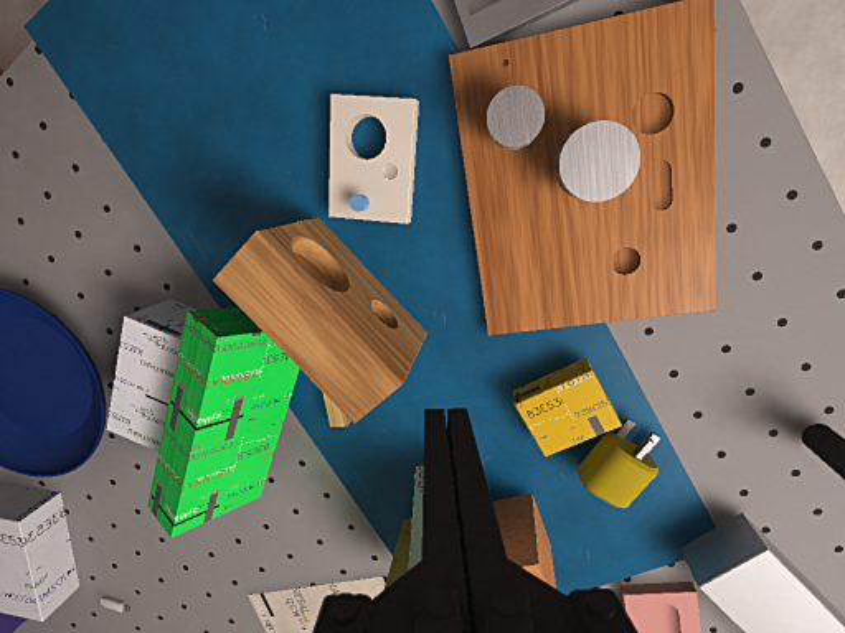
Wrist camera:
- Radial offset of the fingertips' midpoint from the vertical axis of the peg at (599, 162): 10.2 cm
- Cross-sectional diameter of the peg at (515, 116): 3.4 cm
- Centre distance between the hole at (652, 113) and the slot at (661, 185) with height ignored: 4.5 cm
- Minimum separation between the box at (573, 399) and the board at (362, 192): 15.4 cm
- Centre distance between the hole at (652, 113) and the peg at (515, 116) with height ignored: 8.6 cm
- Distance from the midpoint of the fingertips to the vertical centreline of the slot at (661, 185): 13.1 cm
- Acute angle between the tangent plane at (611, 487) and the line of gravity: 88 deg
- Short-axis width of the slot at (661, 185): 1.3 cm
